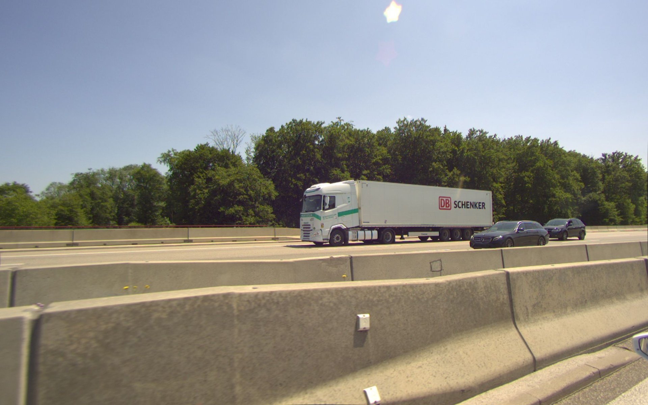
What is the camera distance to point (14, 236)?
1737cm

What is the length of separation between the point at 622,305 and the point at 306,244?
57.7 ft

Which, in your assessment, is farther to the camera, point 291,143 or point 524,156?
point 524,156

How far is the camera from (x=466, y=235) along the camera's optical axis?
2654 cm

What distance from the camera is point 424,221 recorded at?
78.6 ft

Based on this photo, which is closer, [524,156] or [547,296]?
[547,296]

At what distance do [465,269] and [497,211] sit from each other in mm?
25705

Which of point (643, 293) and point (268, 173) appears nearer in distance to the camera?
point (643, 293)

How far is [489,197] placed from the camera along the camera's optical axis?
28.0 meters

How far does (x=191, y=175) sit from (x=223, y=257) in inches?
1721

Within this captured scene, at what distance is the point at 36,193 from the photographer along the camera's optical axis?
44117mm

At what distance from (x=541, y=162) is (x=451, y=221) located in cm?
6508

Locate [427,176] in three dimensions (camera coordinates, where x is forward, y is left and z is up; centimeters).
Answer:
(6748, -2053, 559)

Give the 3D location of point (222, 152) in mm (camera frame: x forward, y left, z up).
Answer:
(55293, 17275, 8484)

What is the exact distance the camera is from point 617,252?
9.27 m

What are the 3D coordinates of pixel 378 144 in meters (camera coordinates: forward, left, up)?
(73.96, -11.55, 12.98)

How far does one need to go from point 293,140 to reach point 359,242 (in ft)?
148

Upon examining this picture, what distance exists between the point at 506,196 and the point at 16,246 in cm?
8572

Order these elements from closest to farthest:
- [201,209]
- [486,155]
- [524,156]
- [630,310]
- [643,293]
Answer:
[630,310], [643,293], [201,209], [486,155], [524,156]

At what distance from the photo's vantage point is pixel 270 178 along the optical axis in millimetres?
62599

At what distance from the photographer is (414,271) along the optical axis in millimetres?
5239

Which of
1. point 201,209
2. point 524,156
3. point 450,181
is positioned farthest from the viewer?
point 524,156

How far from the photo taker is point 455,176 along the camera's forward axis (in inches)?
2638
